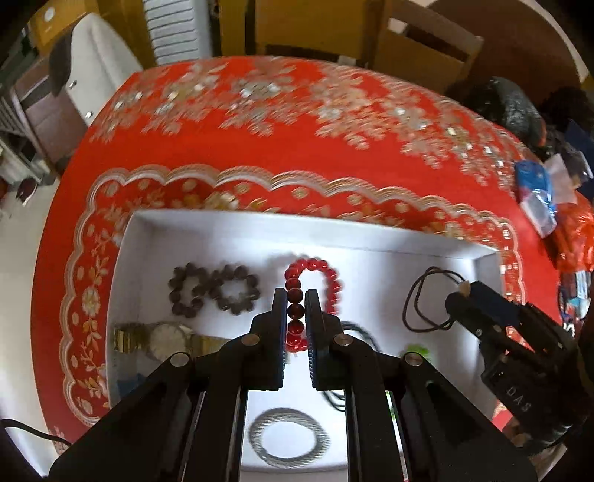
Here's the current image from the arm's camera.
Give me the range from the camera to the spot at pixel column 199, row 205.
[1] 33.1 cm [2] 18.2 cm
[2]

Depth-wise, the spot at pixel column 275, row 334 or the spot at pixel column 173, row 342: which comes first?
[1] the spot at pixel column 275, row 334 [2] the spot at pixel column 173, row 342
[1]

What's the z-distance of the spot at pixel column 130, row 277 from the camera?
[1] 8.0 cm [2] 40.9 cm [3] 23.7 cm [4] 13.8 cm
[4]

